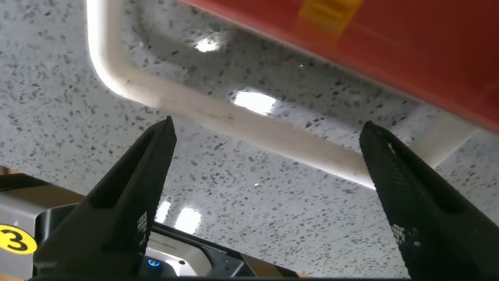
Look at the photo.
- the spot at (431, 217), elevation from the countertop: 0.074 m
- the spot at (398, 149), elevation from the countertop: 0.042 m
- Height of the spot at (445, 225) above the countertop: 0.077 m
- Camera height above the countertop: 0.126 m
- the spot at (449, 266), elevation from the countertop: 0.085 m
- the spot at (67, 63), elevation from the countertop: 0.000 m
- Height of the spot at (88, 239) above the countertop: 0.089 m
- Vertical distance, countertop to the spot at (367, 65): 0.000 m
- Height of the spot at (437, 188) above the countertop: 0.063 m
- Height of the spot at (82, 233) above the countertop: 0.087 m
